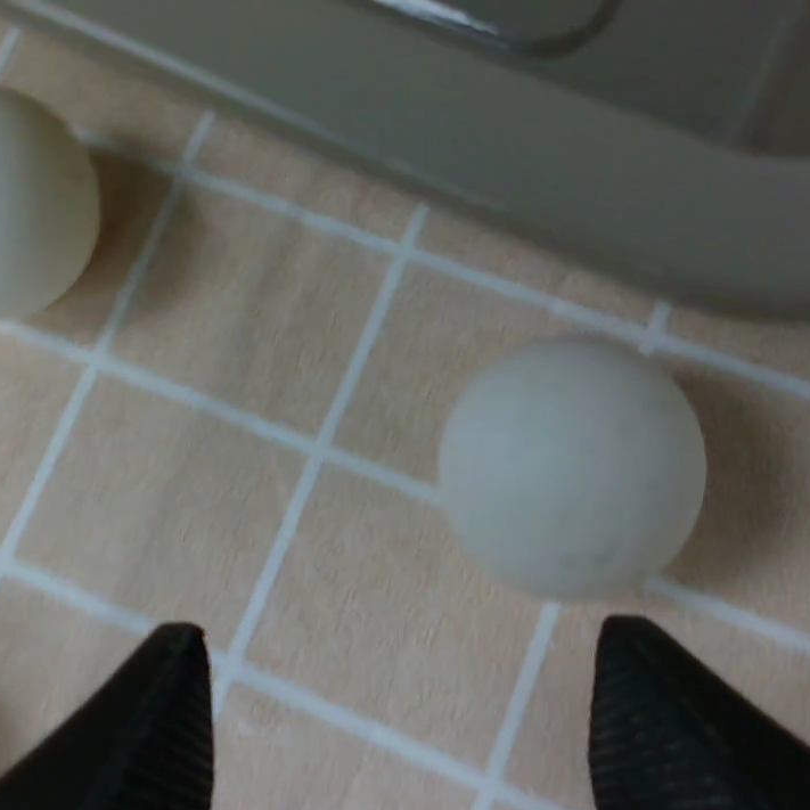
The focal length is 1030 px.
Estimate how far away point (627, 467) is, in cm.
14.3
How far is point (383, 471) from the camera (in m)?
0.184
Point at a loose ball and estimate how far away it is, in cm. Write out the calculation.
Pixel: (571, 464)
Endpoints: (451, 409), (694, 527)
Size in the image = sqrt((694 - 451)**2 + (527 - 409)**2) = 270 px
Real size ~ 3.9 cm
Depth = focal length * real size / size in the image = 1030 * 3.9 / 270 = 14.9 cm
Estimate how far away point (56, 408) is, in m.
0.195
